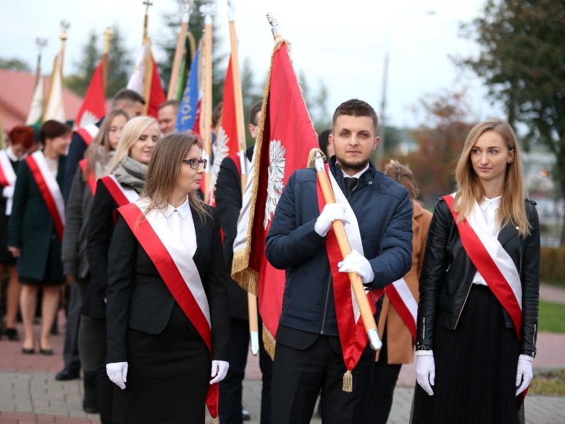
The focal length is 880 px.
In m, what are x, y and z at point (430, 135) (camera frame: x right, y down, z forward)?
(6.46, -3.35, 38.38)

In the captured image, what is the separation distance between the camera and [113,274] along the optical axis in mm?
4406

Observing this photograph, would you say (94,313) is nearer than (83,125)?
Yes

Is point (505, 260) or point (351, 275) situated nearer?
point (351, 275)

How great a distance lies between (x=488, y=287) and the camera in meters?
4.48

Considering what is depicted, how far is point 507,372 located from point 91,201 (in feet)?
11.2

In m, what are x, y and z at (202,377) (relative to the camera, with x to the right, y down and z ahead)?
(-0.41, 0.85, 4.50)

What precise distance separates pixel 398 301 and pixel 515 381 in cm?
139

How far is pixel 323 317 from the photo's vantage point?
4033 millimetres

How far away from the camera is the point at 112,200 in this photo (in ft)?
18.1

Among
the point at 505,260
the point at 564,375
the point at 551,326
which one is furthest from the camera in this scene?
the point at 551,326

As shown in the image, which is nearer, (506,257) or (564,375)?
(506,257)

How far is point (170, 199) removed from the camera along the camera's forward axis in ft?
14.8

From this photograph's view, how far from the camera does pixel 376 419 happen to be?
574cm

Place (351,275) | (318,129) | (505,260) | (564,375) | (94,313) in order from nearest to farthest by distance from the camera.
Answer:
(351,275) → (505,260) → (94,313) → (564,375) → (318,129)

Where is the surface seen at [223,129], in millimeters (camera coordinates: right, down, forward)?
(-495, -692, 7351)

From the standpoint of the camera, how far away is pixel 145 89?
10656mm

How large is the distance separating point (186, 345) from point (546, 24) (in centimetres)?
2230

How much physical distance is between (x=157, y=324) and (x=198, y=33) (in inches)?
1647

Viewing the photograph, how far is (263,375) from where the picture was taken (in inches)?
238

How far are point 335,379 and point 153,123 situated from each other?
8.44ft

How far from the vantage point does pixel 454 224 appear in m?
4.61

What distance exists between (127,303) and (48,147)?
447 centimetres
